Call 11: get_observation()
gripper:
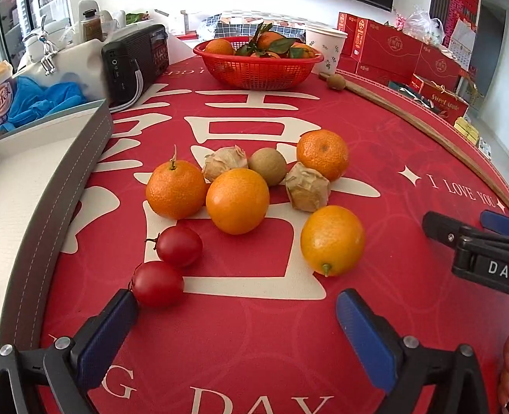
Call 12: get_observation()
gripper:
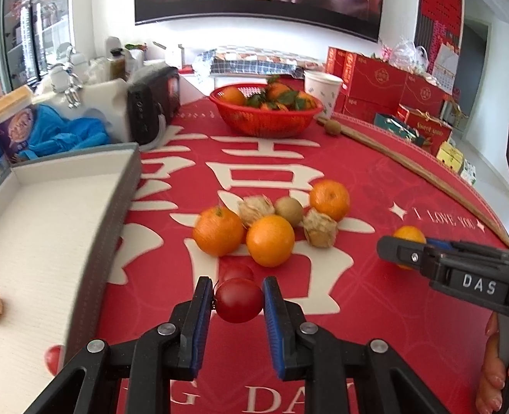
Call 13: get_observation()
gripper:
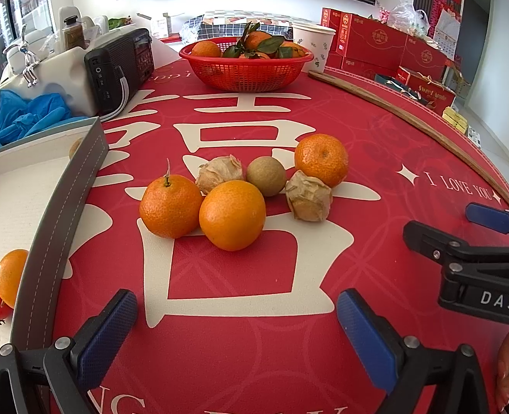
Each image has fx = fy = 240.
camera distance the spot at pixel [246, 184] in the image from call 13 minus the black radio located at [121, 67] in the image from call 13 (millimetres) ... -86
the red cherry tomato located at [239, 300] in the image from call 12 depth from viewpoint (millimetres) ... 103
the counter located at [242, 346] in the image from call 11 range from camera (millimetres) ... 95
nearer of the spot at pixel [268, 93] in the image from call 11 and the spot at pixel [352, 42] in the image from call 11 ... spot at pixel [268, 93] in the image from call 11
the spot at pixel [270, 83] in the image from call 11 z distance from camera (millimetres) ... 251
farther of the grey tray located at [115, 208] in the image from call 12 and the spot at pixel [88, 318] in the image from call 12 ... grey tray located at [115, 208] in the image from call 12
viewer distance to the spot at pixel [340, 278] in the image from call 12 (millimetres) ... 165
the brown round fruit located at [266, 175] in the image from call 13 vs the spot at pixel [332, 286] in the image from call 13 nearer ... spot at pixel [332, 286] in the image from call 13
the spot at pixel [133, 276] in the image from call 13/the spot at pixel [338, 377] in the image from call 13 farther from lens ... spot at pixel [133, 276] in the image from call 13
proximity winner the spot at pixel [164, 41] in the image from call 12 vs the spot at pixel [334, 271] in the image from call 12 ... spot at pixel [334, 271] in the image from call 12
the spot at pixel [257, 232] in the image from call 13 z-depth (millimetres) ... 116
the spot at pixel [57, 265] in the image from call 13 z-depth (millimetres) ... 102
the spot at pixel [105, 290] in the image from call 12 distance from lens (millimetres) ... 138
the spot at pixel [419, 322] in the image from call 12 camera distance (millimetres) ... 137
